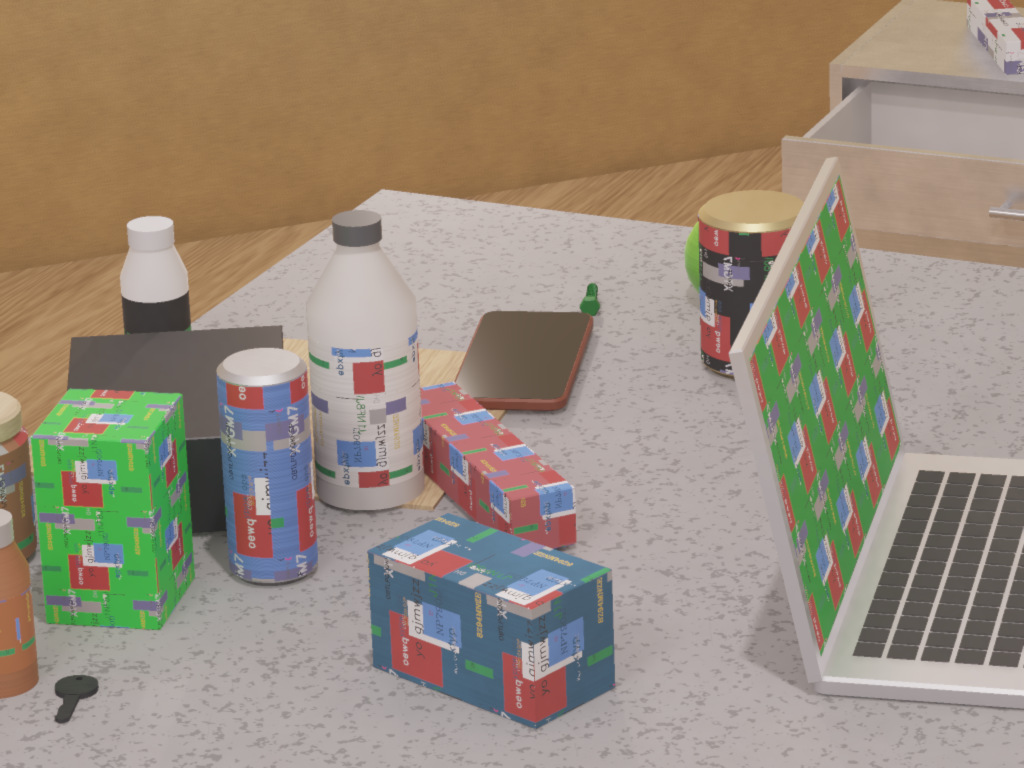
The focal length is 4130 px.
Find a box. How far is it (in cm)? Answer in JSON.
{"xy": [493, 470], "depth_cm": 249.0}
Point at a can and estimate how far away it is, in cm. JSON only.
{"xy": [267, 466], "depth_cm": 241.1}
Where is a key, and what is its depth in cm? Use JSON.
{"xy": [73, 694], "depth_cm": 231.1}
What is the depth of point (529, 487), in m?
2.464
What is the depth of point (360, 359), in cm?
249.9
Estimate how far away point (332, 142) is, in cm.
577.1
